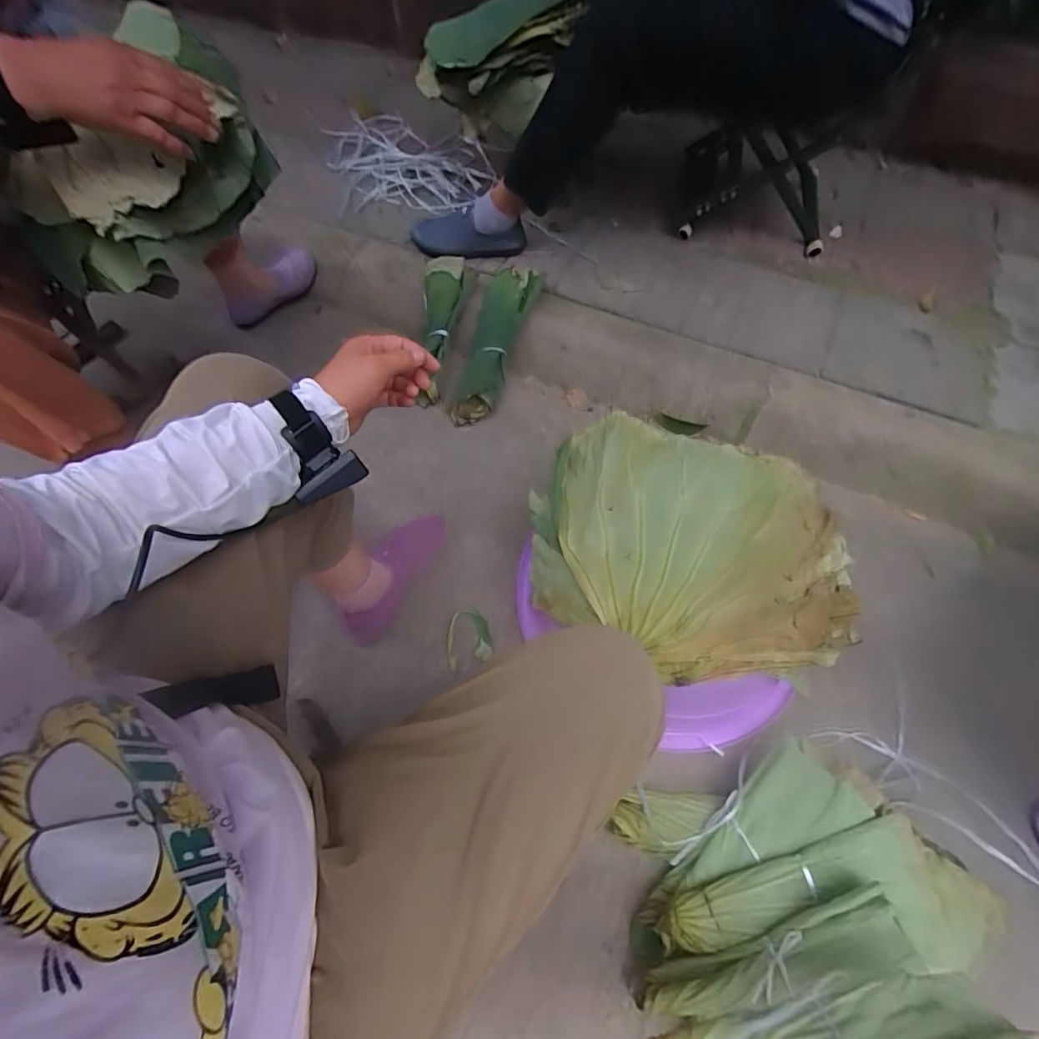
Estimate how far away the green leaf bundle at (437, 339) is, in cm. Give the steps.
Edges: (444, 257), (436, 403)
Actual span ≈ 32.7 cm
Span in the image = √((444 - 436)² + (403 - 257)²) = 146 px
Focal length ≈ 510 px
Depth = focal length × actual span / span in the image = 510 × 32.7 / 146 = 114.2 cm
